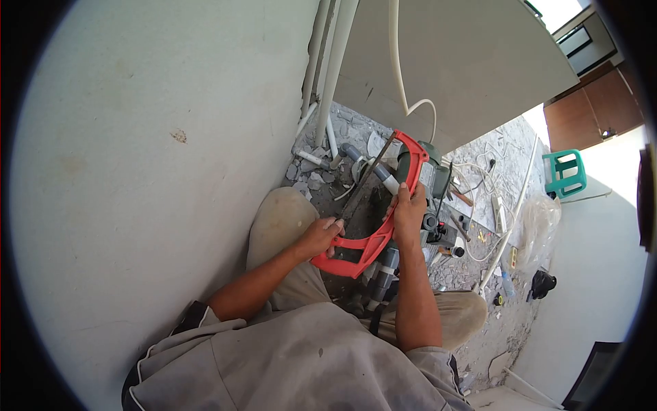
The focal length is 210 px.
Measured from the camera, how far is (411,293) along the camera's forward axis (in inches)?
13.91

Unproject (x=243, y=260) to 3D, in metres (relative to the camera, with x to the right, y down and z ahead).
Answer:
(-0.255, 0.179, 0.550)

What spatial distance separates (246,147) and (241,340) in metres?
0.28

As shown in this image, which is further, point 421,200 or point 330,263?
point 330,263

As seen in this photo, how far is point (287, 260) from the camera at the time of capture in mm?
405

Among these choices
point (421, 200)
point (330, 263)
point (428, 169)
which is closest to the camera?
point (421, 200)

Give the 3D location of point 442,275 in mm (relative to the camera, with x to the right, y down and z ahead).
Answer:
(522, 363, 854)

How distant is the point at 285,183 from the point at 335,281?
1.415 ft

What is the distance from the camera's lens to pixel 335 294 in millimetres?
777

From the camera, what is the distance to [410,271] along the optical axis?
0.37 meters

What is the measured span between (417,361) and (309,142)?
77.8 centimetres

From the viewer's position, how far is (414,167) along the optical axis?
0.46m

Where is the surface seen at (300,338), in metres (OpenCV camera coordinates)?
(-0.042, 0.191, 0.239)

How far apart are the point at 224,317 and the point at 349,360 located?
229 millimetres

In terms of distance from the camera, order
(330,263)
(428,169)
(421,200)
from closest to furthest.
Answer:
(421,200), (330,263), (428,169)

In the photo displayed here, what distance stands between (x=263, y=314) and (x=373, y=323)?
0.27m

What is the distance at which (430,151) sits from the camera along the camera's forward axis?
2.059 feet

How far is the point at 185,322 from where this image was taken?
21.0 centimetres

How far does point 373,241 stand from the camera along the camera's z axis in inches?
17.90

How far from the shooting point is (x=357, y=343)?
243 millimetres

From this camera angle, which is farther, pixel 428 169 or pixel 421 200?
pixel 428 169

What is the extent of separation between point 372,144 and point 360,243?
51.8cm
